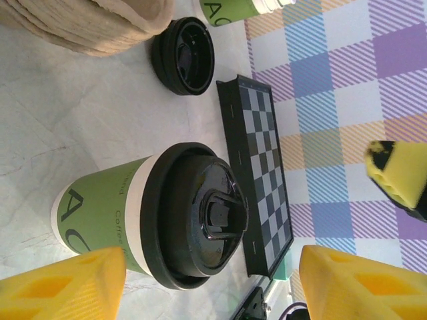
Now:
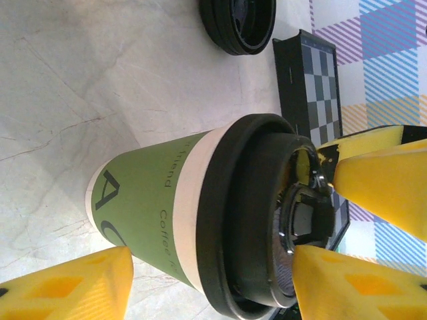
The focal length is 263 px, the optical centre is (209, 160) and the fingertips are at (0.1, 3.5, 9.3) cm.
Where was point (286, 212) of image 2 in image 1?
[203, 208]
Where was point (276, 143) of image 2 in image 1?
[196, 161]
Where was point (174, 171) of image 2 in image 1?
[126, 182]
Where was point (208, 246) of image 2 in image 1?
[148, 232]
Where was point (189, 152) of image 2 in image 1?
[136, 169]
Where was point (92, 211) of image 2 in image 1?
[57, 223]
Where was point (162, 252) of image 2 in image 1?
[117, 243]
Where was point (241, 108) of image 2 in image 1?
[189, 138]
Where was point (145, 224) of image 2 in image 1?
[103, 223]
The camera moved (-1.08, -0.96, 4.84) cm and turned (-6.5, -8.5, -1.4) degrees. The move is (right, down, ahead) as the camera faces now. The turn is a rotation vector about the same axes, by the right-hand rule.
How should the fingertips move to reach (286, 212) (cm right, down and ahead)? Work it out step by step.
Same point in image 1: (203, 208)
Lens distortion: small
With the camera's turn undone = (203, 208) rotated by (6.5, 8.5, 1.4) degrees = (241, 178)
Disparity in x = 241 − 286 = -45 px
Pixels from centre = 241 − 209 = 32 px
Depth = (focal length × move right − pixels from centre × move ahead) / disparity = (263 × (-1.08) − 32 × 4.84) / (-45) = (-284.04 − 154.88) / (-45) = -438.92 / (-45) = 9.8 cm
Right of the camera = (x − centre x) × depth / focal length = (286 − 209) × 9.8 / 263 = 2.9 cm
Down from the camera = (y − centre y) × depth / focal length = (212 − 160) × 9.8 / 263 = 1.9 cm
From the fingertips = (right, down, depth) − fingertips = (2.9, 1.9, 9.8) − (0.1, 3.5, 9.3) = (2.8, -1.6, 0.5) cm
If I closed now, would that point be between the fingertips? maybe
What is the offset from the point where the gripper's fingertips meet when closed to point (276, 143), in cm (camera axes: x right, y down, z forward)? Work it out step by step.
Same point in image 1: (196, 161)
Lens distortion: small
With the camera's turn undone = (196, 161) rotated by (6.5, 8.5, 1.4) degrees = (236, 131)
Disparity in x = 236 − 276 = -40 px
Pixels from centre = 236 − 209 = 27 px
Depth = (focal length × move right − pixels from centre × move ahead) / disparity = (263 × (-1.08) − 27 × 4.84) / (-40) = (-284.04 − 130.68) / (-40) = -414.72 / (-40) = 10.4 cm
Right of the camera = (x − centre x) × depth / focal length = (276 − 209) × 10.4 / 263 = 2.6 cm
Down from the camera = (y − centre y) × depth / focal length = (143 − 160) × 10.4 / 263 = -0.7 cm
From the fingertips = (right, down, depth) − fingertips = (2.6, -0.7, 10.4) − (0.1, 3.5, 9.3) = (2.5, -4.2, 1.1) cm
If I closed now, would that point be between the fingertips? no
